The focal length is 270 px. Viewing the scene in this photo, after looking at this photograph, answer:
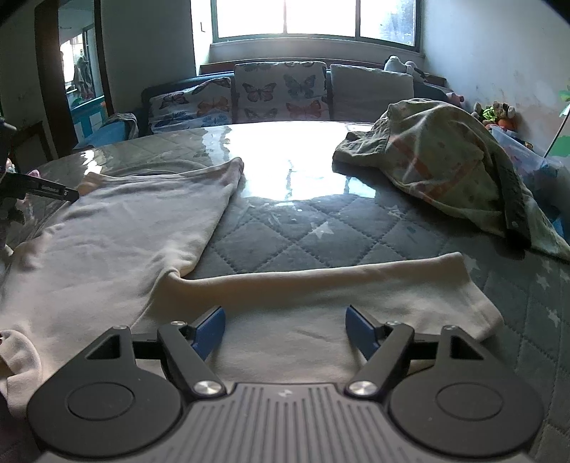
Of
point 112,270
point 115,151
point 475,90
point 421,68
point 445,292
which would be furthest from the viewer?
point 421,68

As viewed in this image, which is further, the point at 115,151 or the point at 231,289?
the point at 115,151

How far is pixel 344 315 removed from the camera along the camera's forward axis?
16.9 cm

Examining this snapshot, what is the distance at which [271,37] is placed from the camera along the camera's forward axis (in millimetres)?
1920

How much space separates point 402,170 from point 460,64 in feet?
7.410

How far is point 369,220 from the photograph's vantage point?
25.3cm

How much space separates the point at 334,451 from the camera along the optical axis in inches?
1.42

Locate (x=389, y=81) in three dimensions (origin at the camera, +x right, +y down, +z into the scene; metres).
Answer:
(0.725, -1.145, 1.472)

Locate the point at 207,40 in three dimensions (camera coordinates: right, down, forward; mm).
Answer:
(-707, -1860, 1778)

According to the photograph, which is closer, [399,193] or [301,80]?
[399,193]

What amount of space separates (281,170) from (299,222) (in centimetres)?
11.9

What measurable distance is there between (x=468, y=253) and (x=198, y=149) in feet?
1.408

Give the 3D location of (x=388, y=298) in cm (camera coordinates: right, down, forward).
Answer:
(7.4, 3.7, 17.5)

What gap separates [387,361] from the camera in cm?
6.8

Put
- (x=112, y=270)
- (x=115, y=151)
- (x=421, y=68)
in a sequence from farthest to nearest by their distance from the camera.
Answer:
1. (x=421, y=68)
2. (x=115, y=151)
3. (x=112, y=270)

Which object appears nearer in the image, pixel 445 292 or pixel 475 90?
pixel 445 292

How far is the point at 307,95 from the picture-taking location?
5.024 ft

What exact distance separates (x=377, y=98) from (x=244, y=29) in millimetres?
1594

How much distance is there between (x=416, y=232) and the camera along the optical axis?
0.782 feet

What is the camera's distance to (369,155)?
0.329 metres

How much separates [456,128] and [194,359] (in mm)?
384

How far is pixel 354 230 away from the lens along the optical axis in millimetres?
241

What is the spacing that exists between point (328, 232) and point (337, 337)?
10.8cm
